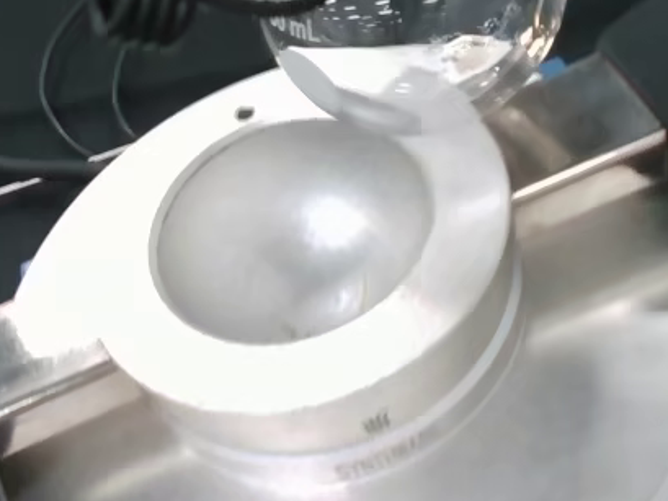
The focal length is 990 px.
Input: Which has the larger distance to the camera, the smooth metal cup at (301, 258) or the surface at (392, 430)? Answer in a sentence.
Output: Between the smooth metal cup at (301, 258) and the surface at (392, 430), the one lying at greater depth is the smooth metal cup at (301, 258).
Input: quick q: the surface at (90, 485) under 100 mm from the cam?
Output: No
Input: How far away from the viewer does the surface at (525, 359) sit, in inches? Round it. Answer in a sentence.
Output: Looking through the camera, the surface at (525, 359) is about 7 in away.
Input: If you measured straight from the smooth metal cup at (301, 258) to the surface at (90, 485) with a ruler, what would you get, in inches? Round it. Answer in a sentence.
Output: Taking depth into account, the smooth metal cup at (301, 258) and the surface at (90, 485) are 2 in apart.
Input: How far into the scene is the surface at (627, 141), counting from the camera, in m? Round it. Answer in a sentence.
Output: In this image, the depth of the surface at (627, 141) is roughly 0.17 m.
